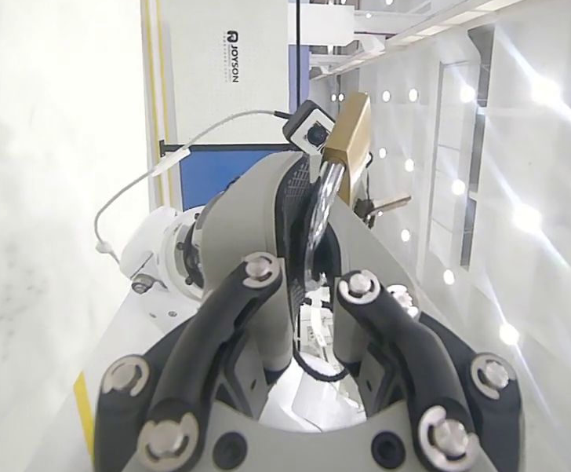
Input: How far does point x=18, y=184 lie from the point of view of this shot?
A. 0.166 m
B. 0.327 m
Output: B
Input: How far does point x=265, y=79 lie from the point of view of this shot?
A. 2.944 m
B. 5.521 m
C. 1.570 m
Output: A
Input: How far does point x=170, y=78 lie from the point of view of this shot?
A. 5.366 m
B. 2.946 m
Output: B
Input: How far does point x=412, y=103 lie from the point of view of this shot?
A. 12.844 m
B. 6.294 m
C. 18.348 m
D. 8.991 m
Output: B
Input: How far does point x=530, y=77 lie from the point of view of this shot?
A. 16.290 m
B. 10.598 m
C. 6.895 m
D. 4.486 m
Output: D
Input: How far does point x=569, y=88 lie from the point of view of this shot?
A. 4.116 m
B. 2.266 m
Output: A
